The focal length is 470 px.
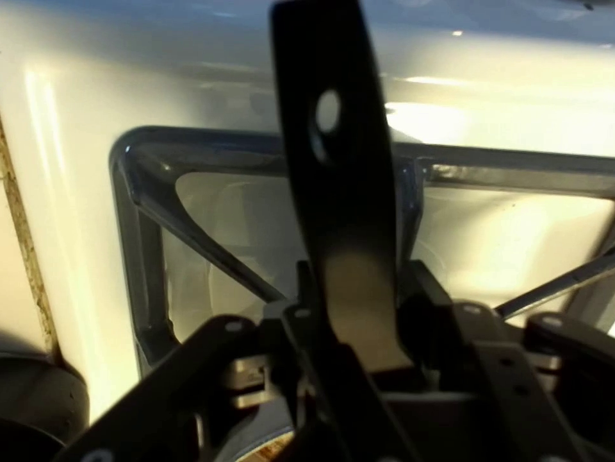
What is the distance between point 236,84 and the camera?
182 millimetres

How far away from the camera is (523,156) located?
20.5cm

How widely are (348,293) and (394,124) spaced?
0.092 m

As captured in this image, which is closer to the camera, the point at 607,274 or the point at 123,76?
the point at 123,76

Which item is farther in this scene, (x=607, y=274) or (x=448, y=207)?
(x=448, y=207)

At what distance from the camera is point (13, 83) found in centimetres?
18.0

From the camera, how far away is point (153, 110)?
0.189m

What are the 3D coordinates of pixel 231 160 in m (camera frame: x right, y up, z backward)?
(-0.032, 0.030, -0.195)

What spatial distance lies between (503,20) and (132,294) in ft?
0.692

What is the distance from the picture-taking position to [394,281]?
0.131 meters

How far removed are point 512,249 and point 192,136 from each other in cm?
18.7

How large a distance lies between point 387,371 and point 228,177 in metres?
0.128

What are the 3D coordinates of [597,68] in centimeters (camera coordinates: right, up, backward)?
(10.9, 6.1, -18.6)

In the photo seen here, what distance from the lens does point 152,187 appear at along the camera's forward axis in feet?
0.625

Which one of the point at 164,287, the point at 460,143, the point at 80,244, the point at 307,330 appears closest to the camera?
the point at 307,330

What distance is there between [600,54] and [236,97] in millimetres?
138

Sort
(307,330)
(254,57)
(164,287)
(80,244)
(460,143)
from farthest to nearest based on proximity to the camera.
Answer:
(164,287)
(80,244)
(460,143)
(254,57)
(307,330)

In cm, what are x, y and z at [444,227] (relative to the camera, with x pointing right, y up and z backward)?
(7.4, 0.2, -26.2)

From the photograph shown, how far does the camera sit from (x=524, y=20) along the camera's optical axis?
7.33 inches

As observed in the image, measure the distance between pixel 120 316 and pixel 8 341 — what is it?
0.066 m

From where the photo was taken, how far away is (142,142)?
0.192 m

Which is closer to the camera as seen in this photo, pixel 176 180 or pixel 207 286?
pixel 176 180

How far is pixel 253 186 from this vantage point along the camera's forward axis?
0.768 feet
